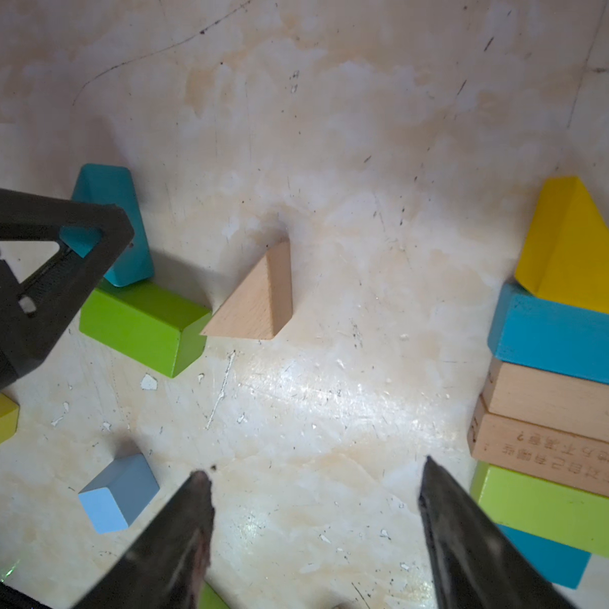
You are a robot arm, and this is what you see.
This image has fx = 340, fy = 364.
From the wrist camera's view, on which side of the gripper, right or left, could another object sit without sharing the wood block near (573, 269)'s side?
left
To bring the wood block near (573, 269) within the gripper's grasp, should the gripper travel toward the camera image's right side?
yes
